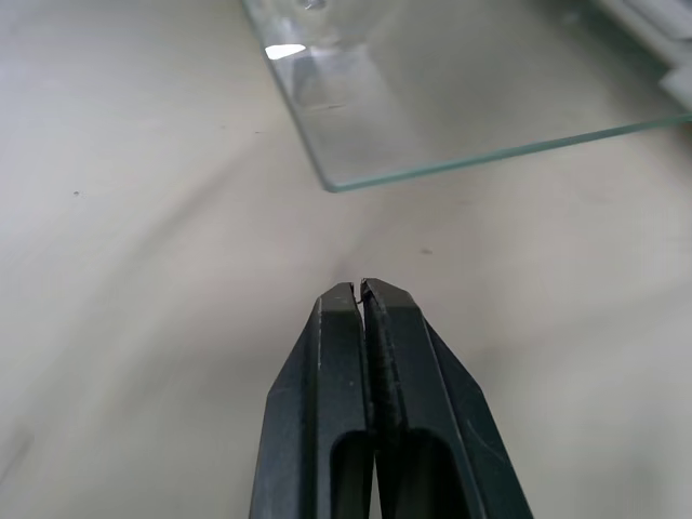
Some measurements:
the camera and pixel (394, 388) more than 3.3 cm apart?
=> yes
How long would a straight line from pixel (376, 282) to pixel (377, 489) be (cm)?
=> Pixel (376, 282) and pixel (377, 489) are 3.9 cm apart.
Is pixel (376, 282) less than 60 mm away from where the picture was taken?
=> no
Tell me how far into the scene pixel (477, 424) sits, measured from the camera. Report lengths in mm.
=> Looking through the camera, pixel (477, 424) is about 61 mm away.
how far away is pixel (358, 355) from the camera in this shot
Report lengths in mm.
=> From the lens, pixel (358, 355) is about 68 mm away.
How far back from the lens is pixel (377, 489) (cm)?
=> From the viewpoint of this photo, pixel (377, 489) is 7.1 cm away.
